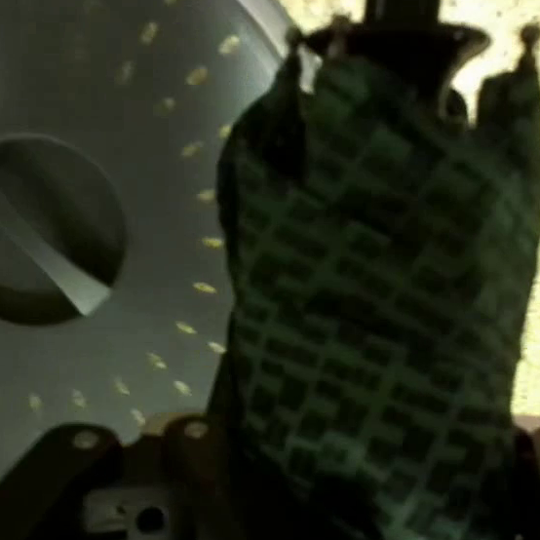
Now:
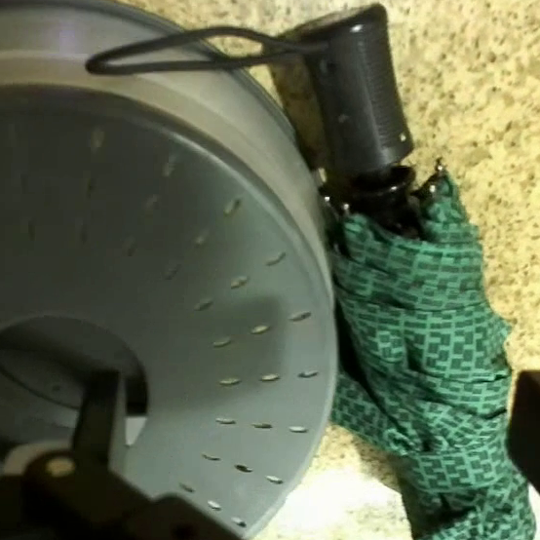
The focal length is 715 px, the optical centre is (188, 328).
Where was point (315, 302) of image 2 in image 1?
hidden
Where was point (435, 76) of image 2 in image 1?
hidden
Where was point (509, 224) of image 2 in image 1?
hidden
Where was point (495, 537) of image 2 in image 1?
out of view
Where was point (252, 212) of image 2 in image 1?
hidden
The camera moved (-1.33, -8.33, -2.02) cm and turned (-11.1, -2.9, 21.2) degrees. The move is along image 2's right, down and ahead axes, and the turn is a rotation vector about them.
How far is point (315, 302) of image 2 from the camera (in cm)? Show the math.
In image 1: hidden, so can't triangulate
Depth ≈ 25.4 cm
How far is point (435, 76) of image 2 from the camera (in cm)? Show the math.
In image 1: hidden, so can't triangulate
Depth ≈ 31.0 cm
